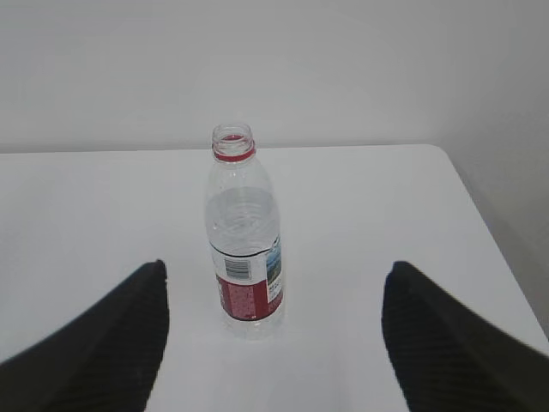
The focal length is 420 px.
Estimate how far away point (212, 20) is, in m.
0.59
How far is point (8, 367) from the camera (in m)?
0.07
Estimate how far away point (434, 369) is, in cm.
8.7
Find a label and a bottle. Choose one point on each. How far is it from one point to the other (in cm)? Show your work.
Label: at (249, 279), depth ≈ 36.6 cm
Bottle: at (243, 219), depth ≈ 33.4 cm
Offset across the image ≈ 5.4 cm
Depth offset = 36.6 − 33.4 = 3.2 cm
Distance = √(offset across the image² + depth offset²) = √(5.4² + 3.2²) = 6.3 cm
